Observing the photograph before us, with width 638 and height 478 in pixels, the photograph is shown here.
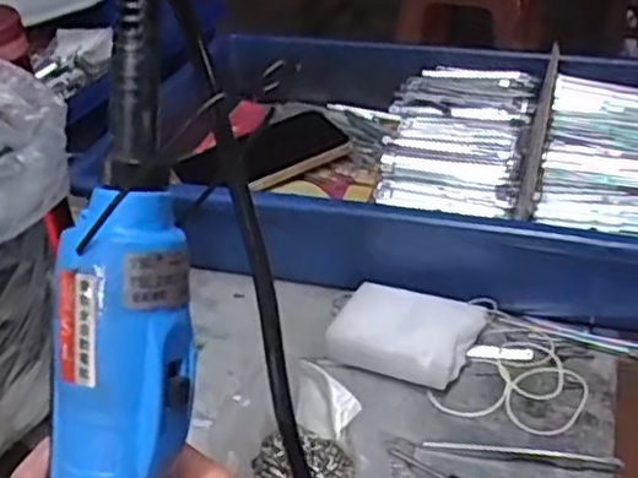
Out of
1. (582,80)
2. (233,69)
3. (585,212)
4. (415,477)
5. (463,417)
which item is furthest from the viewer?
(233,69)

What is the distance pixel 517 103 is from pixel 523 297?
0.649ft

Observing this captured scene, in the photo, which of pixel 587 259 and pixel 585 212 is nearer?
pixel 587 259

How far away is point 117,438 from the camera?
0.206 metres

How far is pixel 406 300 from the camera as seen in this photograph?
47.6 cm

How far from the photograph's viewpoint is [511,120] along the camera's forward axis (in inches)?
23.18

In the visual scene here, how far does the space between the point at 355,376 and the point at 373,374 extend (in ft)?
0.040

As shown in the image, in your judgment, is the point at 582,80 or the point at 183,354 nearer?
the point at 183,354

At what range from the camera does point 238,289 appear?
522mm

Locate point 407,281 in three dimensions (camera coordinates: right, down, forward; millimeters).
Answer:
(59, 28, 503)

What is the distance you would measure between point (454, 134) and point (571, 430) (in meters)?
0.246

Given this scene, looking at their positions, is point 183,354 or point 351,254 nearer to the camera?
point 183,354

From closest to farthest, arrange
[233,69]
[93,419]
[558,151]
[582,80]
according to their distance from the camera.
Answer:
[93,419] < [558,151] < [582,80] < [233,69]

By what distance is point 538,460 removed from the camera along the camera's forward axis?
1.296ft

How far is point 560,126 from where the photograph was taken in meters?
0.565

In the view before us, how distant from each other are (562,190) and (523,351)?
11.7 cm

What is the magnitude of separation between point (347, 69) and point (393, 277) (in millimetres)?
263

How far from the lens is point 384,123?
686mm

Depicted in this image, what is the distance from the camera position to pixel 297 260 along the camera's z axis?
0.515m

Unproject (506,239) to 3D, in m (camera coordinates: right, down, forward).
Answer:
(0.110, 0.000, 0.443)

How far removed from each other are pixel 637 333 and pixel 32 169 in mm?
354

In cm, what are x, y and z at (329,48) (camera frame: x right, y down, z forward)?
(0.9, -17.0, 67.9)

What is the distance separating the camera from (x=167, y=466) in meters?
0.214
